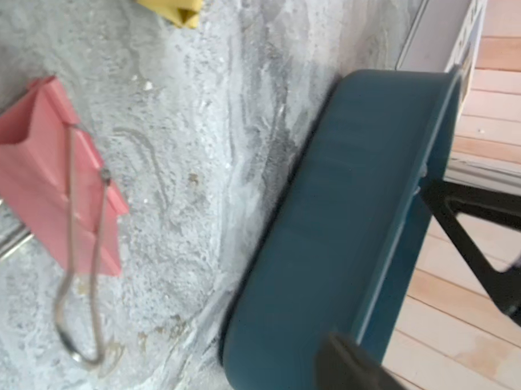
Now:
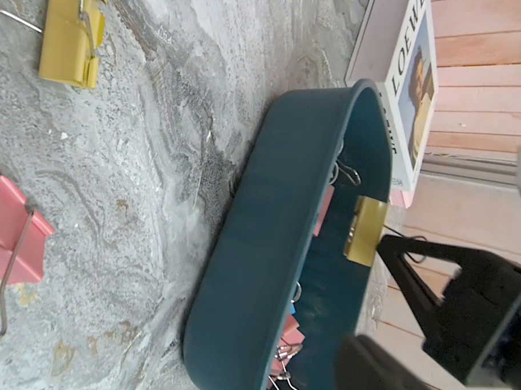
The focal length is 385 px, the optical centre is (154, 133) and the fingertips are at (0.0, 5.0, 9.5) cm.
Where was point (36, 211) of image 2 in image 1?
[111, 180]
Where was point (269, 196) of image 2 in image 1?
[338, 185]
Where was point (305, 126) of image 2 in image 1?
[388, 111]
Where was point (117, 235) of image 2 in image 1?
[183, 216]
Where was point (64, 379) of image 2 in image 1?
[110, 381]
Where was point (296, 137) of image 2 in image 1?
[376, 122]
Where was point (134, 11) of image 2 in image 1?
out of view
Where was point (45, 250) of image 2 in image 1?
[117, 231]
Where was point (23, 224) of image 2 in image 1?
[100, 197]
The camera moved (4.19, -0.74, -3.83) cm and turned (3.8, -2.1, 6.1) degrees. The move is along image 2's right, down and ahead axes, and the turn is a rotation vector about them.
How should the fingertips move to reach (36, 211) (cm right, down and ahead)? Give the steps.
Match in image 1: (111, 180)
Lens distortion: small
Without the rotation = (111, 180) rotated by (-3.8, 2.1, -6.1) degrees = (131, 210)
Disparity in x = 131 - 36 = 95 px
Pixels from centre = 131 - 154 = -23 px
Depth = (focal length · move right - pixels from centre · move ahead) / disparity = (385 · 4.19 - (-23) · (-3.83)) / 95 = (1613.15 - 88.09) / 95 = 1525.06 / 95 = 16.1 cm
Right of the camera ≈ -4.9 cm
Down from the camera ≈ 3.0 cm
Offset = (right, down, depth) - fingertips = (-4.9, 3.0, 16.1) - (0.0, 5.0, 9.5) = (-4.9, -2.0, 6.6) cm
Would closing now pinch that exact spot? no
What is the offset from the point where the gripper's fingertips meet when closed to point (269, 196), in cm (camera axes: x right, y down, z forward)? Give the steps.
Match in image 1: (338, 185)
Lens distortion: small
Without the rotation = (338, 185) rotated by (-3.8, 2.1, -6.1) degrees = (364, 191)
Disparity in x = 364 - 269 = 95 px
Pixels from centre = 364 - 154 = 210 px
Depth = (focal length · move right - pixels from centre · move ahead) / disparity = (385 · 4.19 - 210 · (-3.83)) / 95 = (1613.15 - (-804.3)) / 95 = 2417.45 / 95 = 25.4 cm
Right of the camera ≈ 7.6 cm
Down from the camera ≈ 3.9 cm
Offset = (right, down, depth) - fingertips = (7.6, 3.9, 25.4) - (0.0, 5.0, 9.5) = (7.6, -1.1, 15.9) cm
Would closing now pinch that exact spot? no
